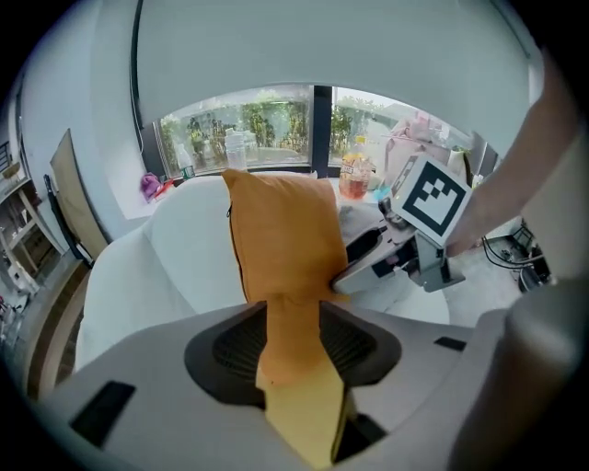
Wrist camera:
Which has the larger distance to the camera, the surface at [374, 210] or the juice container located at [354, 174]? -> The juice container located at [354, 174].
Estimate the camera's range to the fabric located at [282, 239]. -> Approx. 16.6 cm.
When you look at this picture and think about how far things are from the camera, which would you say is nearer, the surface at [199, 279] or the surface at [199, 165]? -> The surface at [199, 279].
Please compute the straight-line distance between the juice container located at [354, 174] and the surface at [380, 154]. -> Approx. 29.4 cm.
Depth estimate for the surface at [380, 154], please. -> Approx. 54.1 cm.
farther from camera: the surface at [370, 274] or the surface at [177, 204]? -> The surface at [177, 204].
Give the depth of the surface at [298, 269] relative to the camera. -> Approx. 16.6 cm.
